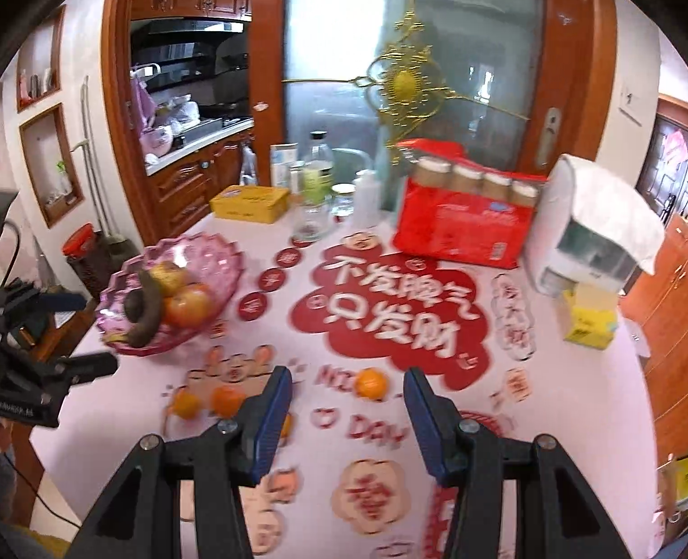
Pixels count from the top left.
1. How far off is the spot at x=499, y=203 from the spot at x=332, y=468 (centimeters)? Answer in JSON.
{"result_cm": 51.1}
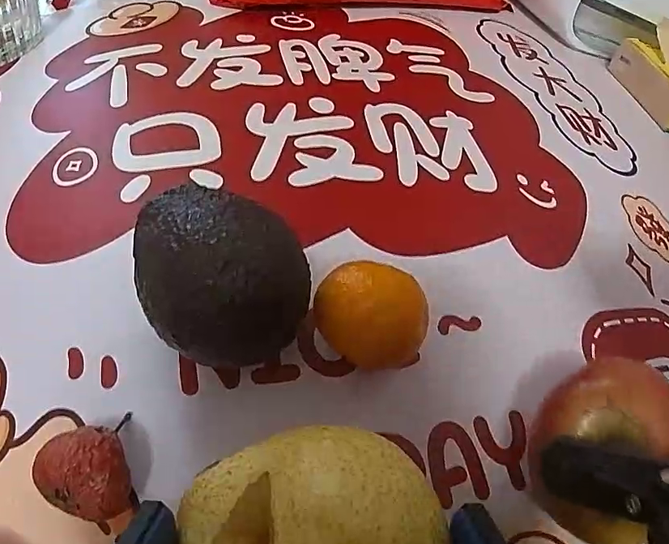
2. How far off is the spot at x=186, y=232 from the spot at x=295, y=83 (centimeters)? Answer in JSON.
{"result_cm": 18.3}
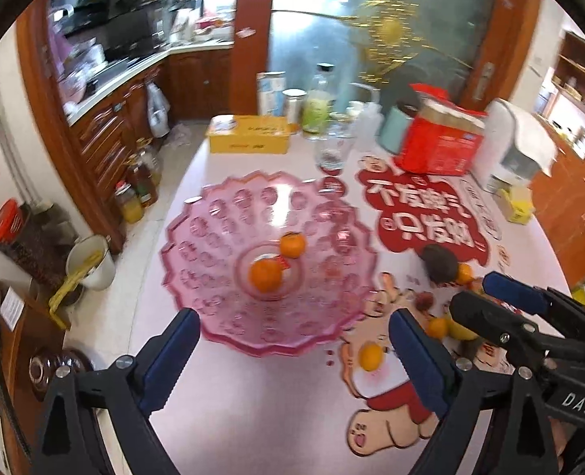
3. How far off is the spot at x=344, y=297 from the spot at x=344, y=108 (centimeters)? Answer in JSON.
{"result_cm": 55.7}
